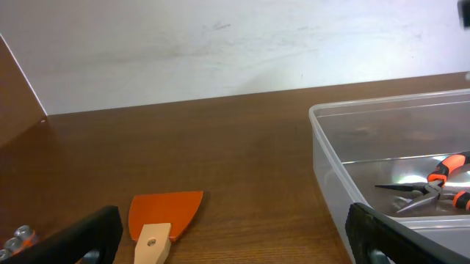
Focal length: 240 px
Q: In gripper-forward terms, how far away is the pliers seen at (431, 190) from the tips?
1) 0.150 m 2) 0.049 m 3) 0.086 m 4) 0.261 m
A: 1
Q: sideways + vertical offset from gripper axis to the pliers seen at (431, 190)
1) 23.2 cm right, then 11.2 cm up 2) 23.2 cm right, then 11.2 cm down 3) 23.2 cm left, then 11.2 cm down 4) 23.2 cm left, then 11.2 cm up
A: 2
